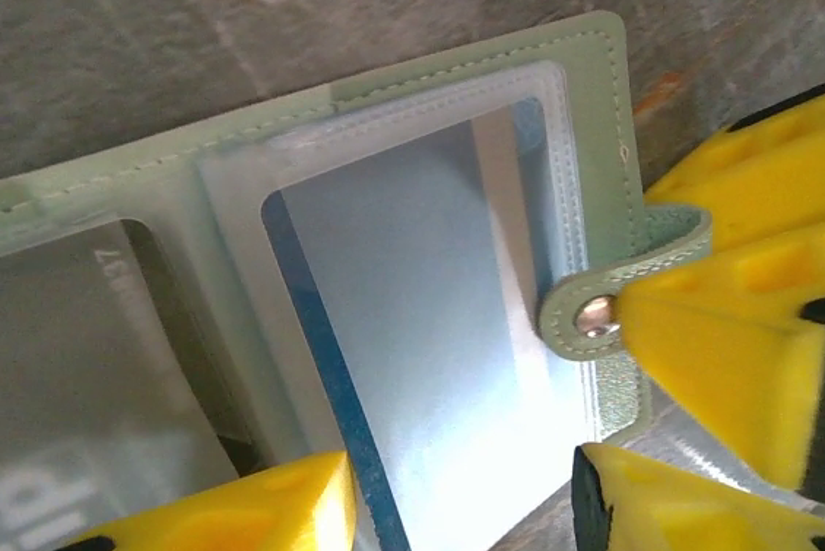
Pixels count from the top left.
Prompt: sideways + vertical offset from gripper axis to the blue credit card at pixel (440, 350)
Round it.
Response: left 0.01 metres, up 0.01 metres

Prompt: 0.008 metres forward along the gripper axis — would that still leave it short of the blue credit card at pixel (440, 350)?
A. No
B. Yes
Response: B

